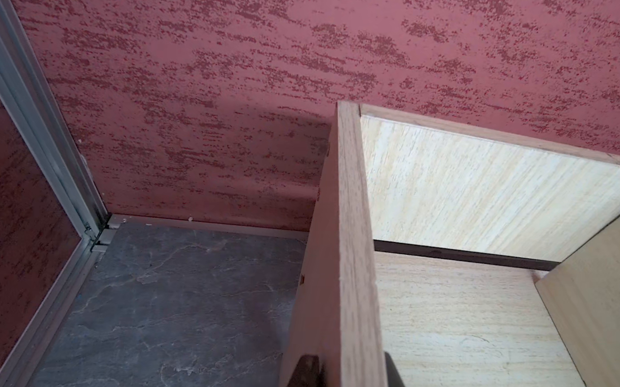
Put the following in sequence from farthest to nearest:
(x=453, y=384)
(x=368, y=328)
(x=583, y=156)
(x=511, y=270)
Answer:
(x=511, y=270) → (x=453, y=384) → (x=583, y=156) → (x=368, y=328)

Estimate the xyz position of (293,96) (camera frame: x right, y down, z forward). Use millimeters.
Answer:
(-19, -116, 392)

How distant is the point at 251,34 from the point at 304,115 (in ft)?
0.36

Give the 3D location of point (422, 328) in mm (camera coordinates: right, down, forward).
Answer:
(76, 85, 194)

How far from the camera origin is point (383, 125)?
0.14 metres

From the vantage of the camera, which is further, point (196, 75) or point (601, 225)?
point (196, 75)

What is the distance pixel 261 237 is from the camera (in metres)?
0.53

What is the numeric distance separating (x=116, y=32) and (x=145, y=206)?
0.884 ft

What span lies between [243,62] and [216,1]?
6.2cm

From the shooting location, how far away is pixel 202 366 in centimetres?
39.0

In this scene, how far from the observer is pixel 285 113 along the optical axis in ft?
1.34

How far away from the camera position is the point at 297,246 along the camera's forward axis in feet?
1.72

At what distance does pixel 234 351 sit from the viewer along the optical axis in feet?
1.33

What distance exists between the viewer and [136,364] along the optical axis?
386 mm

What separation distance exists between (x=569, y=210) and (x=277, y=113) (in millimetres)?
332

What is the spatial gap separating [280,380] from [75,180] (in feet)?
1.29

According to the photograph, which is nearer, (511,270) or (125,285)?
(511,270)

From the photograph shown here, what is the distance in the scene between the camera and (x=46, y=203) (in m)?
0.46

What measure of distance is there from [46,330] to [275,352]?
0.29 m

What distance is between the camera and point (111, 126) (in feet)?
1.43

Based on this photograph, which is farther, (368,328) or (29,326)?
(29,326)

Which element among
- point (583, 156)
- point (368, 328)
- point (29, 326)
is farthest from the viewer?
point (29, 326)

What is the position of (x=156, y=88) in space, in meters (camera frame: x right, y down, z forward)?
(-0.184, -0.120, 0.396)
